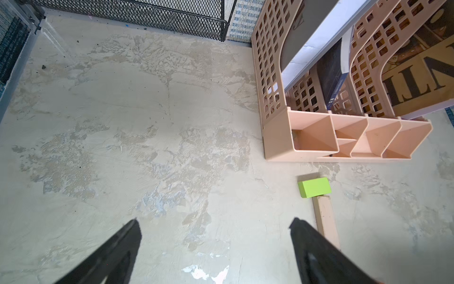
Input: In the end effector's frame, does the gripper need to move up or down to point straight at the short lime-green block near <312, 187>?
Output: down
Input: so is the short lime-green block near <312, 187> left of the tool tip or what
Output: No
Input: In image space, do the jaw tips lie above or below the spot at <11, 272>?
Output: Above
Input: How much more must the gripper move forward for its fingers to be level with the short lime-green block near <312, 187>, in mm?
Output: 176
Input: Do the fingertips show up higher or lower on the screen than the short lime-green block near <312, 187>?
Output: Lower
